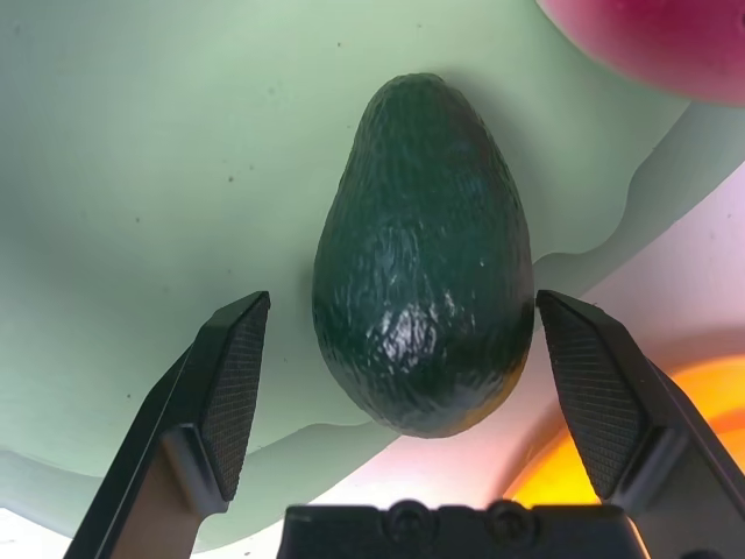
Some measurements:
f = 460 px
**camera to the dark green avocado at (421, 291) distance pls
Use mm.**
100 mm

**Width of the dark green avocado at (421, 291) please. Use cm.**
5.4 cm

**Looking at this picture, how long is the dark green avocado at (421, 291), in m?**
0.092 m

